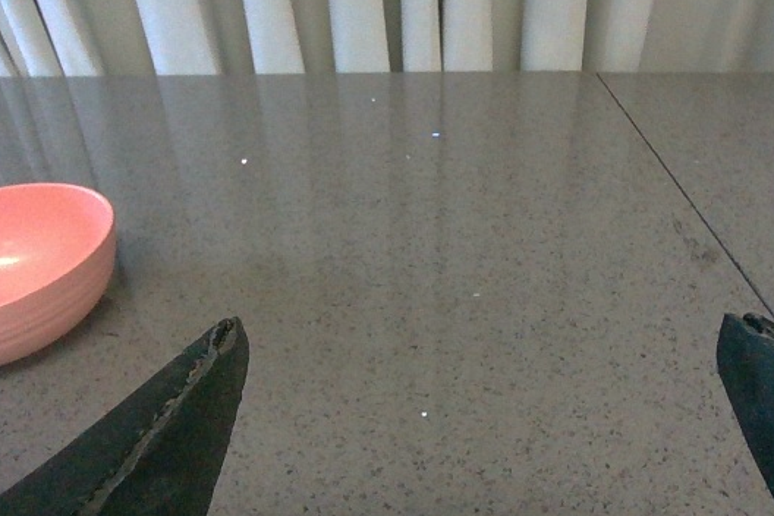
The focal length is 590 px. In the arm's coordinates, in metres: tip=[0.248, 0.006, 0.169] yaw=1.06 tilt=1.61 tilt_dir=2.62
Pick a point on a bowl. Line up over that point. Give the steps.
Bowl: at (16, 266)
Going straight down, the gripper lands: below the image
Error right in the image ≈ -0.268 m
Error up in the image ≈ 0.228 m
Image right, in the arm's axes = (cos(yaw), sin(yaw)) = (cos(1.06), sin(1.06)) = (0.489, 0.872)
Image up, in the arm's axes = (-sin(yaw), cos(yaw)) = (-0.872, 0.489)
Move = error right · image right + error up · image up = -0.268 · (0.489, 0.872) + 0.228 · (-0.872, 0.489) = (-0.330, -0.122) m
Target = tip + move = (0.248, 0.006) + (-0.330, -0.122) = (-0.082, -0.116) m
Length of the move = √((-0.330)² + (-0.122)²) = 0.352 m
Lined up before moving (within 0.02 m)? 0.352 ≥ 0.02, so no
